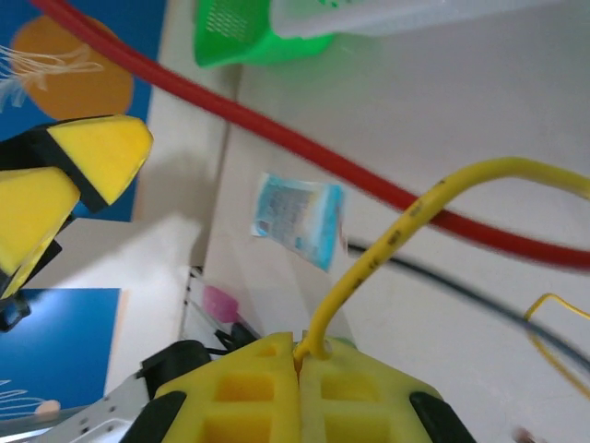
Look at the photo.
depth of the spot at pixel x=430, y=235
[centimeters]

About 30.5 centimeters from the camera.

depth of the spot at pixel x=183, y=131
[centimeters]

About 65.4 centimeters from the camera.

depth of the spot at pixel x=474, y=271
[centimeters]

About 27.3 centimeters from the camera.

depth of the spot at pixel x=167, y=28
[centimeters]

About 59.9 centimeters from the camera.

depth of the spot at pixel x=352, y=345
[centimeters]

About 36.4 centimeters from the camera.

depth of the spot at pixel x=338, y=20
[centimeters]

About 26.7 centimeters from the camera.

